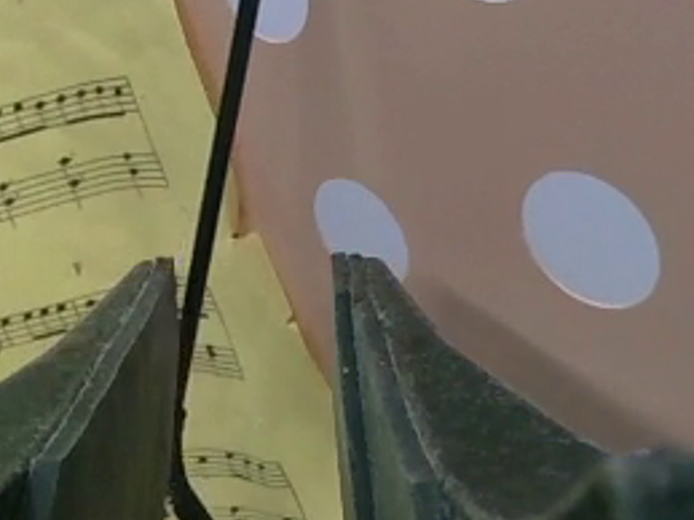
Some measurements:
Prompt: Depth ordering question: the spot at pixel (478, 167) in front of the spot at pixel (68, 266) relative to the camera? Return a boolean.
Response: True

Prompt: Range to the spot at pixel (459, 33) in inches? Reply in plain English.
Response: About 5.1 in.

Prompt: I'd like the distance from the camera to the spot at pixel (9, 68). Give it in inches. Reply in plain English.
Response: About 7.3 in from the camera.

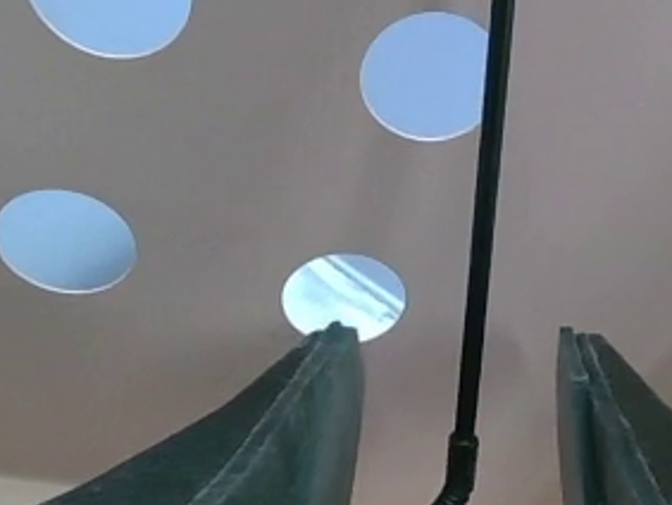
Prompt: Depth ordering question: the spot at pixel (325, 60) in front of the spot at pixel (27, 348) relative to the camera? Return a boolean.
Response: True

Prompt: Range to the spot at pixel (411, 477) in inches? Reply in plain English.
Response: About 7.1 in.

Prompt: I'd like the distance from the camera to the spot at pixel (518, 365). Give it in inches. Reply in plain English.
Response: About 6.5 in from the camera.

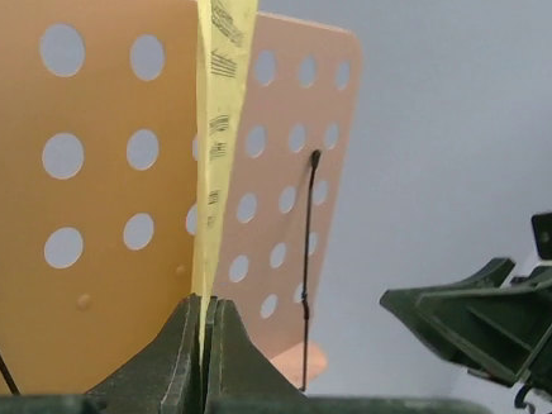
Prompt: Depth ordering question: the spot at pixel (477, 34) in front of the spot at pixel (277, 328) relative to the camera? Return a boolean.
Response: False

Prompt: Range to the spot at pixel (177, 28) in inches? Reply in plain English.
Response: About 9.3 in.

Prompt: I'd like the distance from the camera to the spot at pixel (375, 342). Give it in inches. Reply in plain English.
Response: About 38.4 in from the camera.

